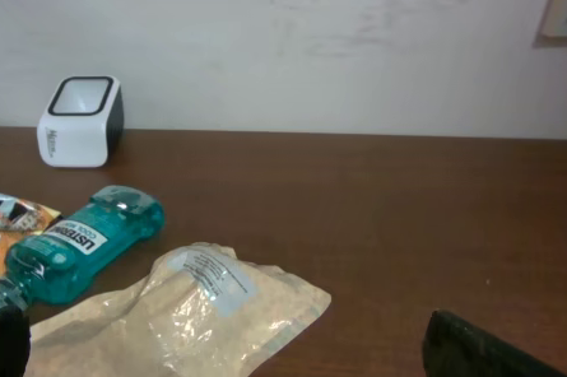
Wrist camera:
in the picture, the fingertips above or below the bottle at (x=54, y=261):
below
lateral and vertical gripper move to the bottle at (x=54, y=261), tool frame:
left 0.13 metres, down 0.12 metres
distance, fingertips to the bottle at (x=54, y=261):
0.26 metres
